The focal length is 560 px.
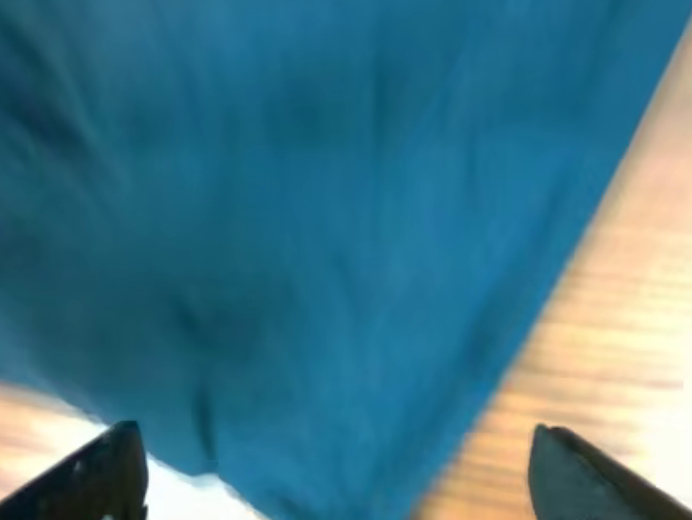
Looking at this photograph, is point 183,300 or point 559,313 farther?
point 183,300

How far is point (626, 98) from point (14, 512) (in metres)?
0.162

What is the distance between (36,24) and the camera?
0.615ft

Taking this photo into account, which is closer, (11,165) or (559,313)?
(559,313)

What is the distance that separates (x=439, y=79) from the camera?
0.527 feet

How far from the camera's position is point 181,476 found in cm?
23.0

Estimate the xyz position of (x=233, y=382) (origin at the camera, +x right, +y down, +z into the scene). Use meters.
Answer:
(-0.042, 0.046, 0.209)

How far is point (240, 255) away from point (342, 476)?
9.2 centimetres

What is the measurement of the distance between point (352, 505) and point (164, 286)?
0.357 ft

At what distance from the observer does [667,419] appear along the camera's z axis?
17.4cm

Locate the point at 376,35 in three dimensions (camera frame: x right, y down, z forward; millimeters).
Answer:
(9, -66, 161)

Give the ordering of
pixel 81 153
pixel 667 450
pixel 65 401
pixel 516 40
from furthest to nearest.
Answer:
pixel 65 401 → pixel 81 153 → pixel 667 450 → pixel 516 40

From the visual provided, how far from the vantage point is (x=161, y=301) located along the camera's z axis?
207 mm

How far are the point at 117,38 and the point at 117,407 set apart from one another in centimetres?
14.2

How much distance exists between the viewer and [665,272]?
0.161m

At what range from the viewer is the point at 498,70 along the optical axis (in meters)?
0.156

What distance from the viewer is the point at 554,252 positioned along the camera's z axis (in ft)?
0.549

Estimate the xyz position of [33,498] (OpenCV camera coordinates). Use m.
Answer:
(-0.037, 0.028, 0.065)

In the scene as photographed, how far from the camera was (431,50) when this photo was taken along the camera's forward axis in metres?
0.159

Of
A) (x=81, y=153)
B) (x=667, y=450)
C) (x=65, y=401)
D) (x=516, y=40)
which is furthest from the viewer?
(x=65, y=401)

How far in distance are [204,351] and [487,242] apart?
0.111 metres

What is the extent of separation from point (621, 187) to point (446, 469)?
0.112 meters
